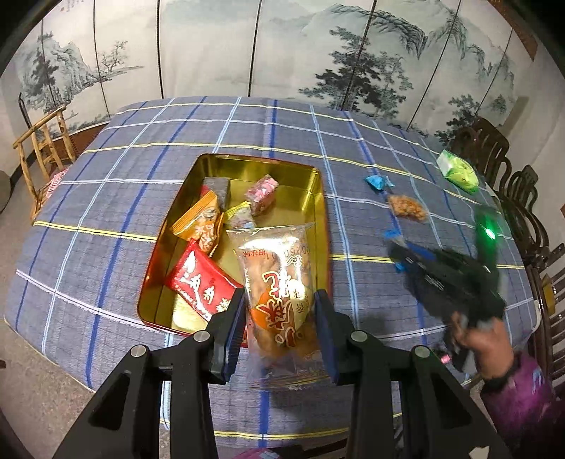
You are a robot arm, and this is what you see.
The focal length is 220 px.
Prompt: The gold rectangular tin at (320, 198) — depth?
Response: About 0.277 meters

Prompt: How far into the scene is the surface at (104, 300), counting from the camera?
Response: About 0.193 meters

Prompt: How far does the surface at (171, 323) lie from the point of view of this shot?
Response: About 0.200 meters

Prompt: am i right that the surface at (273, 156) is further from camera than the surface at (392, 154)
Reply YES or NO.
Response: NO

